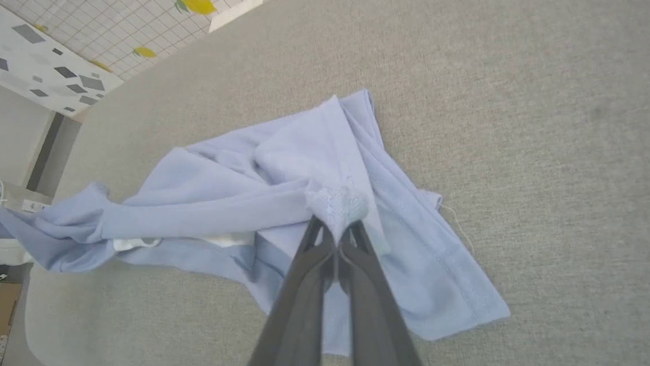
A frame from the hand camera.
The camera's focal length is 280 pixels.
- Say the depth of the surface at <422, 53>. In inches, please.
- about 8.8 in
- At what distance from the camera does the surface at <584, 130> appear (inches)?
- about 6.4 in
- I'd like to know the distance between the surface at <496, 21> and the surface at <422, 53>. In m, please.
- about 0.056 m
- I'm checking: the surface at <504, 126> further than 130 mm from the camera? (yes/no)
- yes
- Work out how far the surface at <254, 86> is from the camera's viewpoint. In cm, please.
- about 30.4 cm
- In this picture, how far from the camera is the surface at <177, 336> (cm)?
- about 25.4 cm
